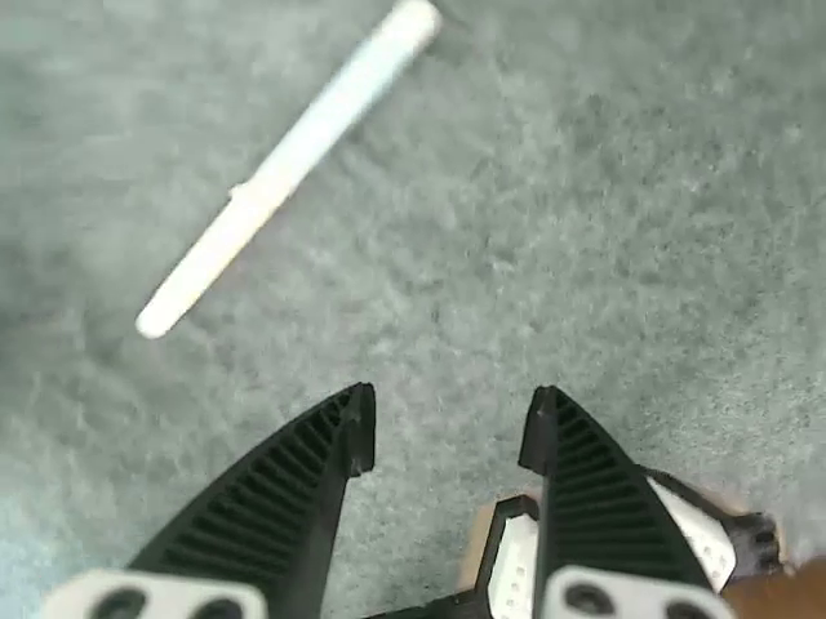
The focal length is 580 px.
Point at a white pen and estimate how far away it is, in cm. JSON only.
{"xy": [291, 163], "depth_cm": 19.2}
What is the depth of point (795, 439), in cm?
24.0
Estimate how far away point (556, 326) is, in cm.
21.8
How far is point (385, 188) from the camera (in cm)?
19.7
